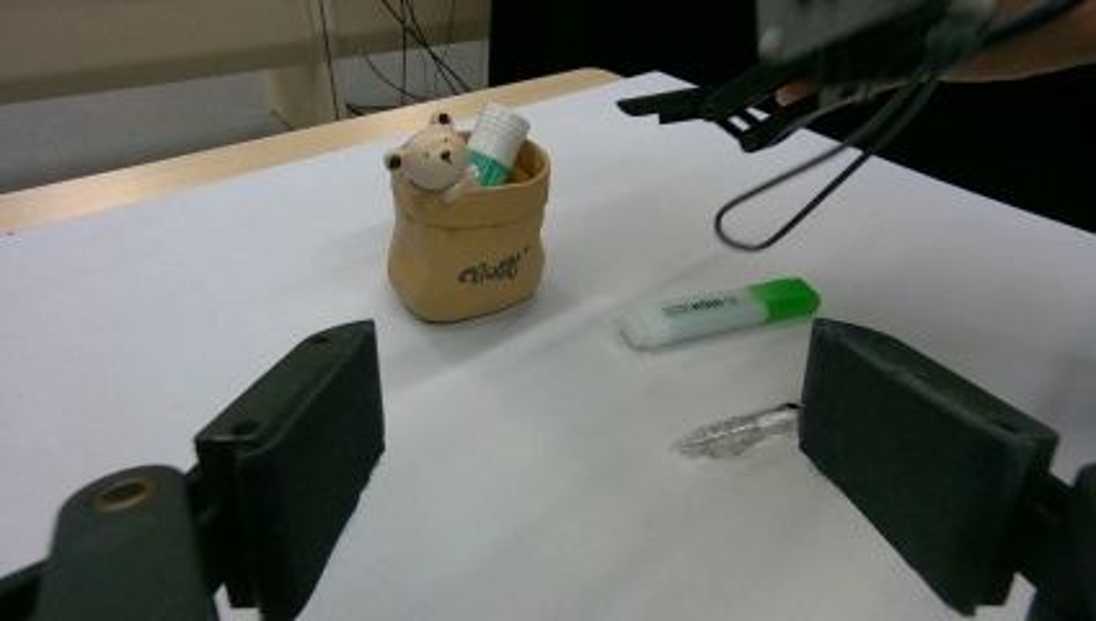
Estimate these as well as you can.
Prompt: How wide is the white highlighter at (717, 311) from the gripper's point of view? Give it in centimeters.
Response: 2.3 centimeters

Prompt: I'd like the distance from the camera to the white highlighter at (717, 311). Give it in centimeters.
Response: 30.1 centimeters

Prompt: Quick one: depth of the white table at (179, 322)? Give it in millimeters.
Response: 279 millimeters

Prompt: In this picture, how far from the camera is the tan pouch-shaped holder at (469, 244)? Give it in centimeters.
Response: 26.5 centimeters

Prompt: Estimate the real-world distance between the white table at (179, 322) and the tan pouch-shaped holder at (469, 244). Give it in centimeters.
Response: 15.2 centimeters

